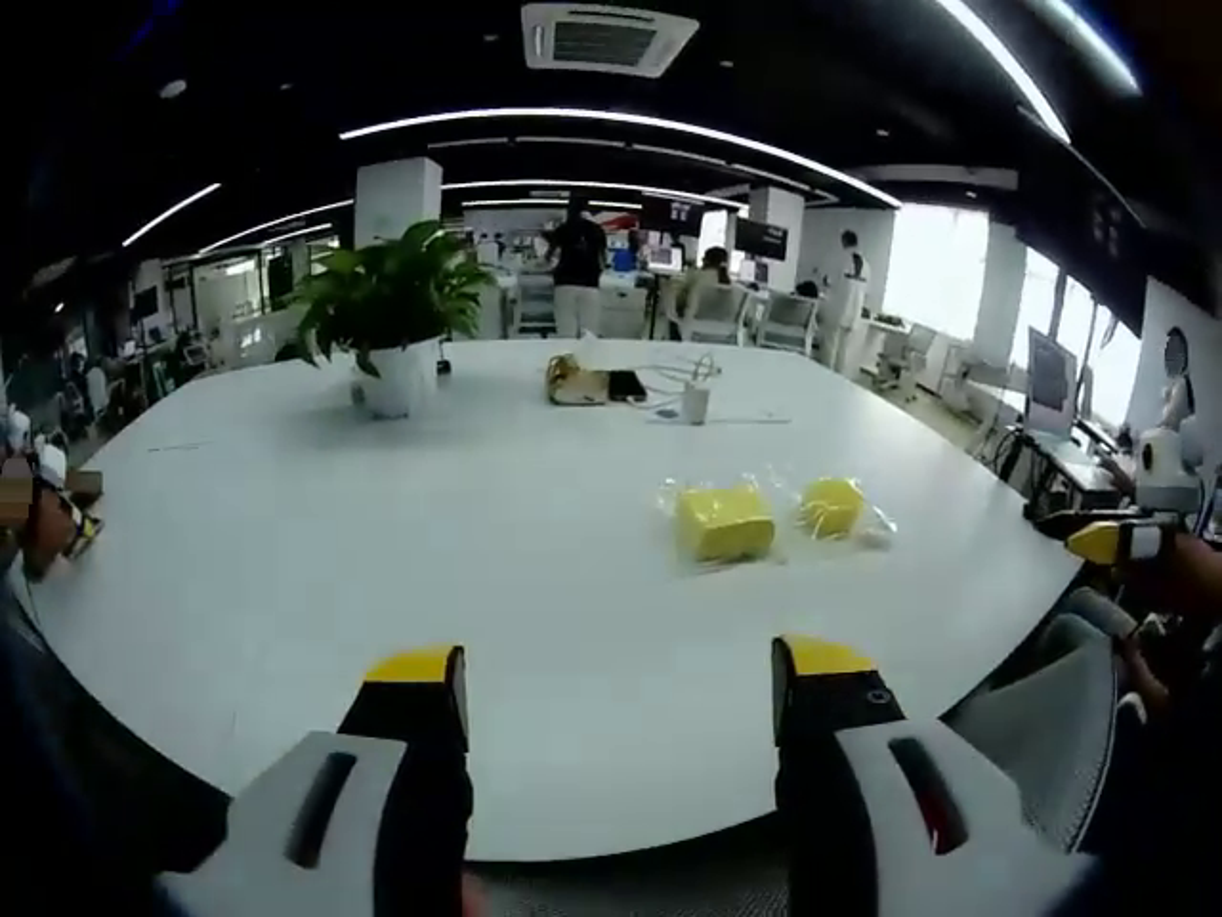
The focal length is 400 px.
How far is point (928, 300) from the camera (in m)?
3.835
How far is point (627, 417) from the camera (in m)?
0.686
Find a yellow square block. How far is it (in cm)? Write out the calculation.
Location: (722, 524)
Edges: (676, 527), (772, 520)
Apparent span = √((772 - 676)² + (527 - 520)²) = 96 px
Physical span ≈ 9.8 cm
Depth = focal length · physical span / apparent span = 400 · 9.8 / 96 = 40.8 cm
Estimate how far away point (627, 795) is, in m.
0.183
